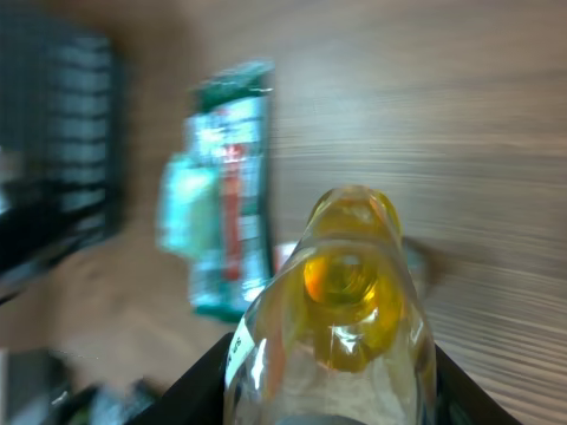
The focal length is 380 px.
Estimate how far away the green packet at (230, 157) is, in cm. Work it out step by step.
True span ≈ 29.6 cm
Opposite edges: (230, 69), (232, 320)
Span in pixels = √((232 - 230)² + (320 - 69)²) = 251 px
Depth = focal length · true span / span in pixels = 380 · 29.6 / 251 = 44.8 cm
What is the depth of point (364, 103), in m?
0.346
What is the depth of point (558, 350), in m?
0.258
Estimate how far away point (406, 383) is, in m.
0.078
